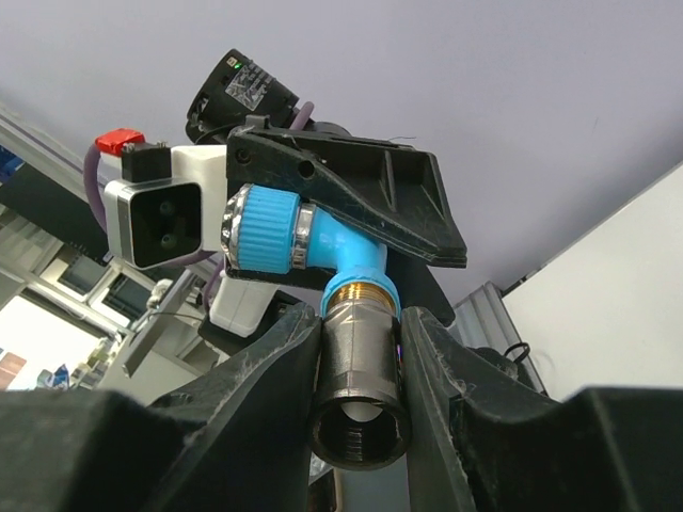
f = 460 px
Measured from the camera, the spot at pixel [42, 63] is 59.5 cm away.
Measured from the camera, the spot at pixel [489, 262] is 77.7 cm away.
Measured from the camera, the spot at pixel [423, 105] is 63.7 cm away.
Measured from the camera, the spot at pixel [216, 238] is 25.3 cm away.
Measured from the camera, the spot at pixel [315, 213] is 20.1 cm away.
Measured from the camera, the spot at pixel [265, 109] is 28.7 cm away.
